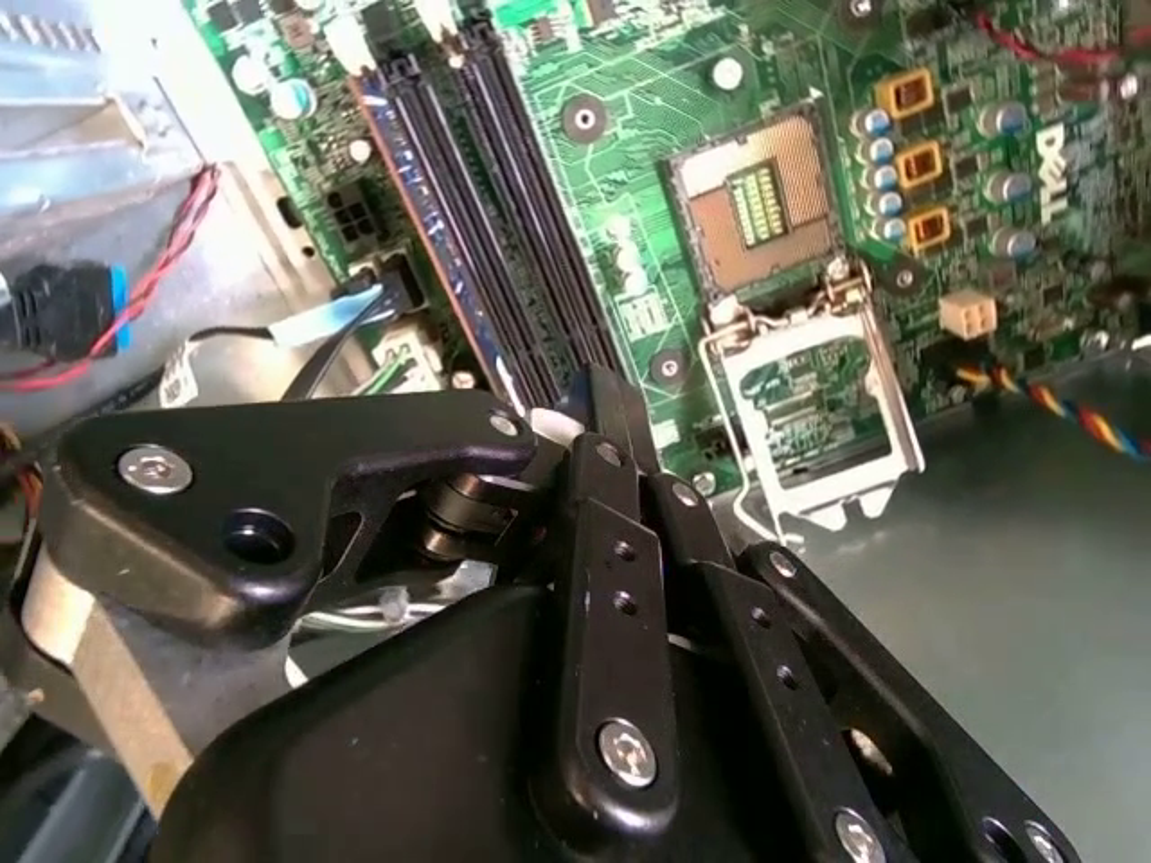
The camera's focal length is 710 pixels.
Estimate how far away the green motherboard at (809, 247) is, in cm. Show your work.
Actual size: about 24.3 cm
Endpoints: (313, 247), (1135, 247)
Size in the image = 1135 - 313 = 822 px
Depth = focal length * actual size / size in the image = 710 * 24.3 / 822 = 21.0 cm
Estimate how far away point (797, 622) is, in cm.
10.6
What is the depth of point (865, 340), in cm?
21.2
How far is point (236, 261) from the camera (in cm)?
20.8
